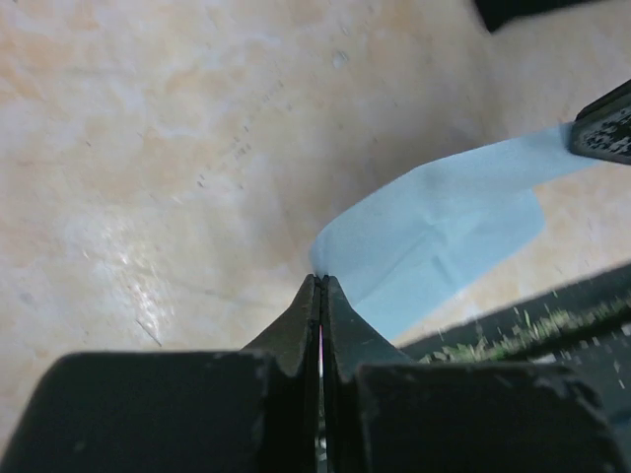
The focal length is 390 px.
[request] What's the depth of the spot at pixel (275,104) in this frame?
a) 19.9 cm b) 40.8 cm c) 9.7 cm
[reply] a) 19.9 cm
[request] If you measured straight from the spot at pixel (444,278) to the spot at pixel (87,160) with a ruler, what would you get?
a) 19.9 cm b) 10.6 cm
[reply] a) 19.9 cm
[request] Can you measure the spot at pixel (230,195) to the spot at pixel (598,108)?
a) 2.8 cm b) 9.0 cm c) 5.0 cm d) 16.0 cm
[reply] d) 16.0 cm
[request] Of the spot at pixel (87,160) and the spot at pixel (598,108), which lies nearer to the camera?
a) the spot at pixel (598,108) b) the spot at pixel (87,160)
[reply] a) the spot at pixel (598,108)
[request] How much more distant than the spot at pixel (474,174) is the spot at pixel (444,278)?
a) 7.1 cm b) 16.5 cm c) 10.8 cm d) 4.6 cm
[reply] d) 4.6 cm
